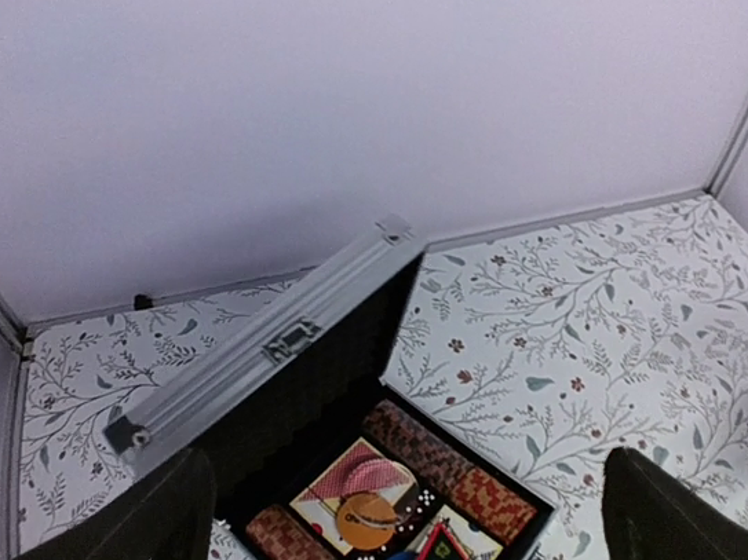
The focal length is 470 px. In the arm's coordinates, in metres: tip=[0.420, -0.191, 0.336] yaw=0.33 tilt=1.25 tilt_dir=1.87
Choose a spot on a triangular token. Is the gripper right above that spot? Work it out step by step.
Triangular token: pixel (444, 559)
Where the gripper would land: below the image
Error right in the image: about 0.057 m
Error up in the image: about 0.021 m
Image right, in the arm's axes = (cos(yaw), sin(yaw)) = (cos(0.33), sin(0.33)) = (0.946, 0.324)
Image up, in the arm's axes = (-sin(yaw), cos(yaw)) = (-0.324, 0.946)
Move = error right * image right + error up * image up = 0.057 * (0.946, 0.324) + 0.021 * (-0.324, 0.946) = (0.047, 0.038) m
New position = tip + move = (0.420, -0.191) + (0.047, 0.038) = (0.467, -0.153) m
Length of the move = sqrt(0.047^2 + 0.038^2) = 0.060 m
Lined up (within 0.02 m)? 0.060 >= 0.02, so no
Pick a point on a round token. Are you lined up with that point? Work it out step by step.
Round token: pixel (369, 519)
Where the gripper would land: below the image
Error right in the image: about -0.004 m
Error up in the image: about 0.054 m
Image right, in the arm's axes = (cos(yaw), sin(yaw)) = (cos(0.33), sin(0.33)) = (0.946, 0.324)
Image up, in the arm's axes = (-sin(yaw), cos(yaw)) = (-0.324, 0.946)
Move = error right * image right + error up * image up = -0.004 * (0.946, 0.324) + 0.054 * (-0.324, 0.946) = (-0.021, 0.050) m
New position = tip + move = (0.420, -0.191) + (-0.021, 0.050) = (0.399, -0.141) m
Length of the move = sqrt((-0.021)^2 + 0.050^2) = 0.054 m
Lined up (within 0.02 m)? 0.054 >= 0.02, so no
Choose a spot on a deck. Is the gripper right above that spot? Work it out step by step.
Deck: pixel (358, 476)
Where the gripper would land: below the image
Error right in the image: about -0.014 m
Error up in the image: about 0.094 m
Image right, in the arm's axes = (cos(yaw), sin(yaw)) = (cos(0.33), sin(0.33)) = (0.946, 0.324)
Image up, in the arm's axes = (-sin(yaw), cos(yaw)) = (-0.324, 0.946)
Move = error right * image right + error up * image up = -0.014 * (0.946, 0.324) + 0.094 * (-0.324, 0.946) = (-0.044, 0.084) m
New position = tip + move = (0.420, -0.191) + (-0.044, 0.084) = (0.376, -0.107) m
Length of the move = sqrt((-0.044)^2 + 0.084^2) = 0.095 m
Lined up (within 0.02 m)? 0.095 >= 0.02, so no
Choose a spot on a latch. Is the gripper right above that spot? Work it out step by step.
Latch: pixel (291, 340)
Where the gripper would land: below the image
Error right in the image: about -0.049 m
Error up in the image: about 0.095 m
Image right, in the arm's axes = (cos(yaw), sin(yaw)) = (cos(0.33), sin(0.33)) = (0.946, 0.324)
Image up, in the arm's axes = (-sin(yaw), cos(yaw)) = (-0.324, 0.946)
Move = error right * image right + error up * image up = -0.049 * (0.946, 0.324) + 0.095 * (-0.324, 0.946) = (-0.077, 0.074) m
New position = tip + move = (0.420, -0.191) + (-0.077, 0.074) = (0.343, -0.117) m
Length of the move = sqrt((-0.077)^2 + 0.074^2) = 0.107 m
Lined up (within 0.02 m)? 0.107 >= 0.02, so no
